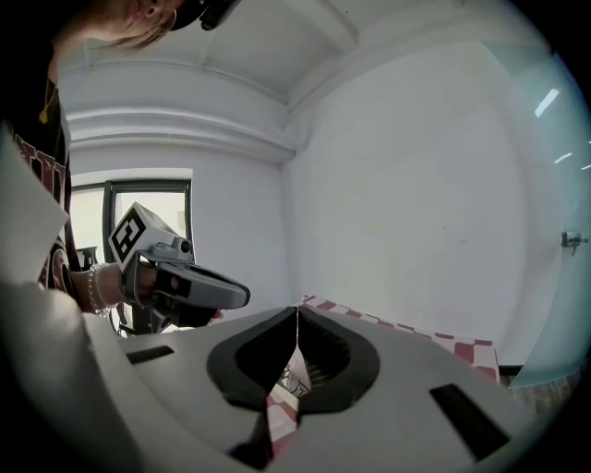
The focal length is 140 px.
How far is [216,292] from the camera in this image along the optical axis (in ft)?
0.441

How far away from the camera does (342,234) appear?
3.881 feet

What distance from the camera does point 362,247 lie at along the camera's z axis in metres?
1.057

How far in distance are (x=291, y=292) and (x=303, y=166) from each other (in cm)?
157.6

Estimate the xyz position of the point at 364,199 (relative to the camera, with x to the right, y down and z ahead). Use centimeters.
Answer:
(52.5, -29.5, 100.8)

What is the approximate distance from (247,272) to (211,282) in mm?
1412

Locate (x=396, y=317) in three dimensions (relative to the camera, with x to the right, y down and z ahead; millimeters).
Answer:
(772, 625, 857)

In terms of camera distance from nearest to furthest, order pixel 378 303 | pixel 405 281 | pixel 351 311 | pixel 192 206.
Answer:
1. pixel 351 311
2. pixel 405 281
3. pixel 378 303
4. pixel 192 206

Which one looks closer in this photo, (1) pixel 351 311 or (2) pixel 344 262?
(1) pixel 351 311

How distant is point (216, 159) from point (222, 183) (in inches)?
10.72

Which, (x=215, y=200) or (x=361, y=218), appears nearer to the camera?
(x=361, y=218)

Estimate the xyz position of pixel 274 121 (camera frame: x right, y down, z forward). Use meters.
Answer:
(-0.311, -1.608, 1.607)

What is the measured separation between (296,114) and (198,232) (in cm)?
185.3

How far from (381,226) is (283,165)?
1381mm

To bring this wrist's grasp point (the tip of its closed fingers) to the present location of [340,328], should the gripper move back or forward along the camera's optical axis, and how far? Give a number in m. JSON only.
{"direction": "back", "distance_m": 0.040}

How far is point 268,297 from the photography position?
158.7cm

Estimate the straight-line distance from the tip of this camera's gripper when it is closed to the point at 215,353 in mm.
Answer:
71

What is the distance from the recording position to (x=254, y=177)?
4.983ft

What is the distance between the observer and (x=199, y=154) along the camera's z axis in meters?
1.100

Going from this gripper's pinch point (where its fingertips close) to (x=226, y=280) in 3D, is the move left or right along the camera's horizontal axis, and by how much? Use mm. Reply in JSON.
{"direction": "left", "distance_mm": 85}

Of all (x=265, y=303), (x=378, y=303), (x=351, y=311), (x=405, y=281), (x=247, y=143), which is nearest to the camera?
(x=351, y=311)

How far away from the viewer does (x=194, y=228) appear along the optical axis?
1.096m

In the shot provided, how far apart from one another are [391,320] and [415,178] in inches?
41.82

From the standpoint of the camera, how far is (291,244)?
1.699 metres

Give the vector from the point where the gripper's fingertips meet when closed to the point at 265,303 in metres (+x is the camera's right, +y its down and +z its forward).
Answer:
(-0.370, 0.745, 1.447)

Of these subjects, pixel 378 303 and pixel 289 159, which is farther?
pixel 289 159

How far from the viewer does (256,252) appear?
1514mm
